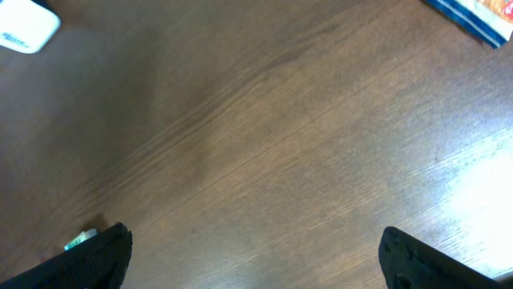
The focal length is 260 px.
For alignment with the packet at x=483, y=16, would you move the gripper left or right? Right.
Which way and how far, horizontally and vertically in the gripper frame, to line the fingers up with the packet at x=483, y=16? Right 20.9 cm and up 7.9 cm.
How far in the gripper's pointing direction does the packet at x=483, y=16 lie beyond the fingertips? About 19.3 cm.
